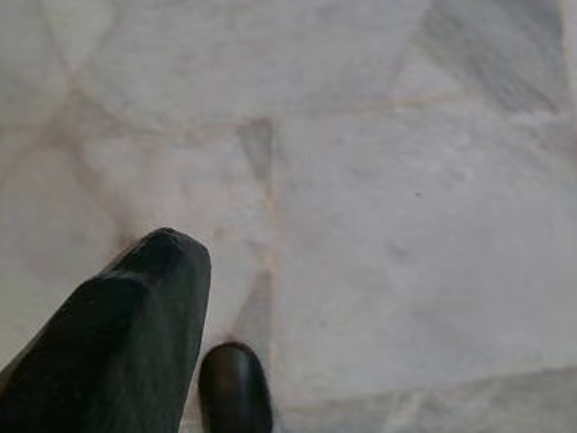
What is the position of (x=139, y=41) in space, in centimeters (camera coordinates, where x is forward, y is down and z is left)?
(69.4, -19.7, 16.6)

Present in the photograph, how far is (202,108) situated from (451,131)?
0.28m

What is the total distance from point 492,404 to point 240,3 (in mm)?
529

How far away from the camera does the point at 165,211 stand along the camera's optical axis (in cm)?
67.2

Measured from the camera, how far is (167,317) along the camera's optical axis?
8.4 cm

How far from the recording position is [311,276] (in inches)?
25.73

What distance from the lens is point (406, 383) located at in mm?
634

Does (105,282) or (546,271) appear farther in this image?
(546,271)

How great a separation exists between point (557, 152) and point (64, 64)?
22.27 inches

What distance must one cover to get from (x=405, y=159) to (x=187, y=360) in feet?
1.94

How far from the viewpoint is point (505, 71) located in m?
0.66

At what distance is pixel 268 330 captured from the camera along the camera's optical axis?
65.1 cm

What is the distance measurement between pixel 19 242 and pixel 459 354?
493mm

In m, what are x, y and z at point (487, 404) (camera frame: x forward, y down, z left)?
(0.626, 0.204, -0.216)

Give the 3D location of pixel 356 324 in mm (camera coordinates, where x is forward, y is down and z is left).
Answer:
(645, 118, -75)

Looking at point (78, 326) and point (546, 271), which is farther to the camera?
point (546, 271)

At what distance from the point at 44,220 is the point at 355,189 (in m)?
0.34

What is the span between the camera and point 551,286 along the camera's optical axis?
63.5cm

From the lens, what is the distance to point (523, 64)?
66.3cm

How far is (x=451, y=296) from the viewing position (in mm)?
641

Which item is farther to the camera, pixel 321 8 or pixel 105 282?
pixel 321 8
